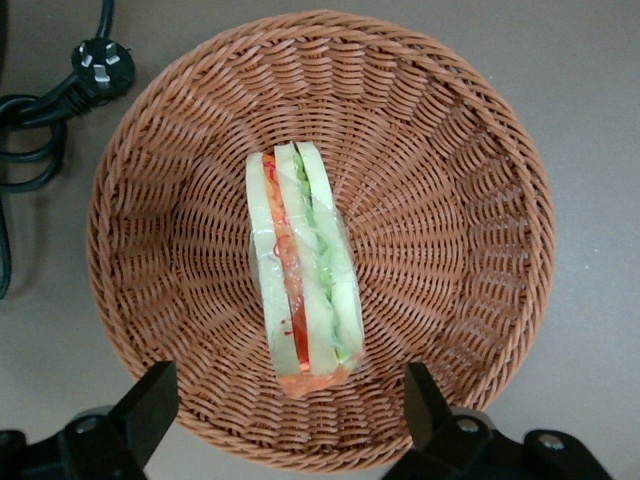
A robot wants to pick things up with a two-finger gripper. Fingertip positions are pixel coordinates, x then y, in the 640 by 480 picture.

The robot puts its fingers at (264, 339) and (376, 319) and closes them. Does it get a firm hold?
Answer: Yes

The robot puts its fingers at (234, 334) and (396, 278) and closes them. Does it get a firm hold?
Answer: Yes

